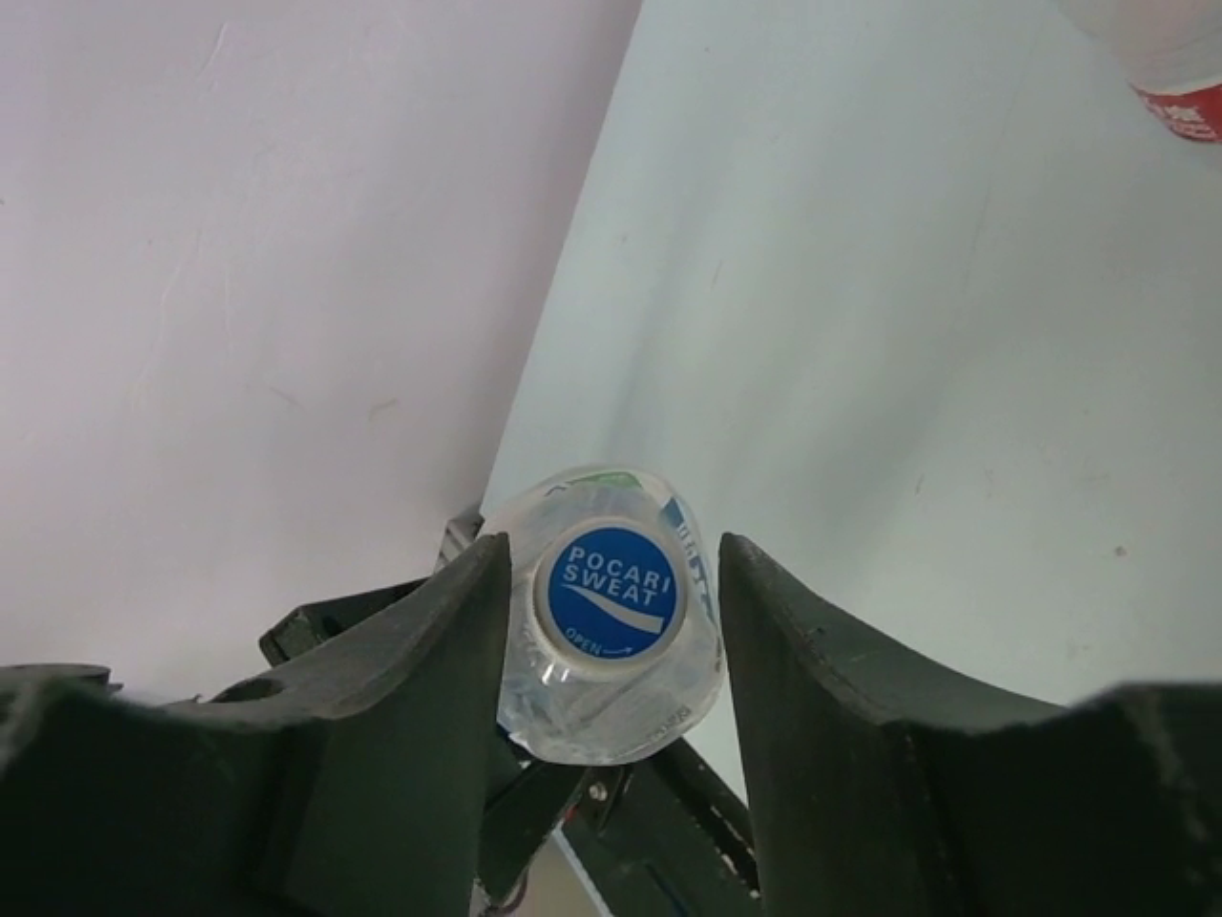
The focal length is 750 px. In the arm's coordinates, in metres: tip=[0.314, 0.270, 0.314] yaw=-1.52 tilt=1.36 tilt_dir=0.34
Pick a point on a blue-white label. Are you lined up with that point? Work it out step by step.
Blue-white label: pixel (613, 591)
Going straight down, the gripper lands at: (613, 547)
Error right in the picture ≈ 0.002 m
Error up in the picture ≈ -0.009 m
Picture right, in the arm's axes = (cos(yaw), sin(yaw)) = (cos(-1.52), sin(-1.52)) = (0.051, -0.999)
Picture up, in the arm's axes = (-sin(yaw), cos(yaw)) = (0.999, 0.051)
Move = error right × picture right + error up × picture up = 0.002 × (0.051, -0.999) + (-0.009) × (0.999, 0.051) = (-0.009, -0.002) m
New position = tip + move = (0.314, 0.270) + (-0.009, -0.002) = (0.305, 0.268) m
Length of the move = √((-0.009)² + (-0.002)²) = 0.009 m
Lined up (within 0.02 m)? 0.009 < 0.02, so yes
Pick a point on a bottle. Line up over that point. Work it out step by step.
Bottle: pixel (613, 654)
Going straight down, the gripper lands at: (613, 547)
Error right in the picture ≈ -0.001 m
Error up in the picture ≈ -0.021 m
Picture right, in the arm's axes = (cos(yaw), sin(yaw)) = (cos(-1.52), sin(-1.52)) = (0.051, -0.999)
Picture up, in the arm's axes = (-sin(yaw), cos(yaw)) = (0.999, 0.051)
Move = error right × picture right + error up × picture up = -0.001 × (0.051, -0.999) + (-0.021) × (0.999, 0.051) = (-0.021, 0.000) m
New position = tip + move = (0.314, 0.270) + (-0.021, 0.000) = (0.293, 0.270) m
Length of the move = √((-0.021)² + 0.000²) = 0.021 m
Lined up before the move (within 0.02 m)? 0.021 ≥ 0.02, so no
